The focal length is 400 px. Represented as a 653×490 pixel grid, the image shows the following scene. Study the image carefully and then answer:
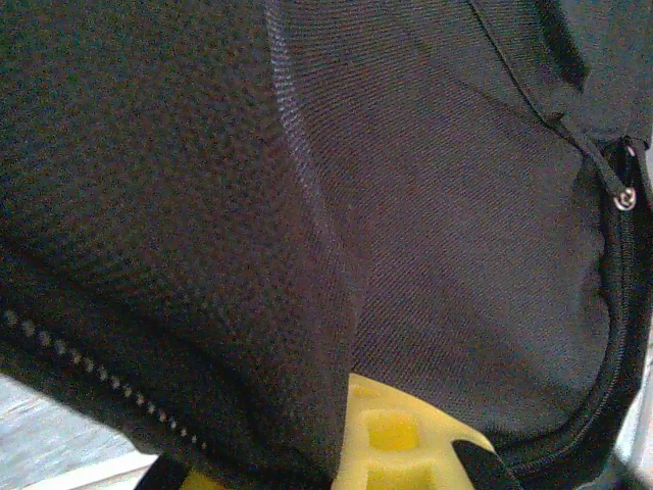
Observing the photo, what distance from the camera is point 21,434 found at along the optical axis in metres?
0.282

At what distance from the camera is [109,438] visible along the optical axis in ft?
1.005

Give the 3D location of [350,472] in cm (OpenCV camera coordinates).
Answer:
(0.4, 3.2, 5.6)

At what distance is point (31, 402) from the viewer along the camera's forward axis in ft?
0.913

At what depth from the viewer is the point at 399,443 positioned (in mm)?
71

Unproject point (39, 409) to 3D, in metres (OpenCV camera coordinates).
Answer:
(-0.200, 0.116, 0.281)

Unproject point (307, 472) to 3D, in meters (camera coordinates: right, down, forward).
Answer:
(-0.002, 0.032, 0.056)

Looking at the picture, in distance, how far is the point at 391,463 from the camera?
2.29 inches

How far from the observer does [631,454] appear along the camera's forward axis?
313 millimetres

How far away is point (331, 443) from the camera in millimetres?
61

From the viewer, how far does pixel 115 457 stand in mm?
312

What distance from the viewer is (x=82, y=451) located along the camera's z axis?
30.1cm
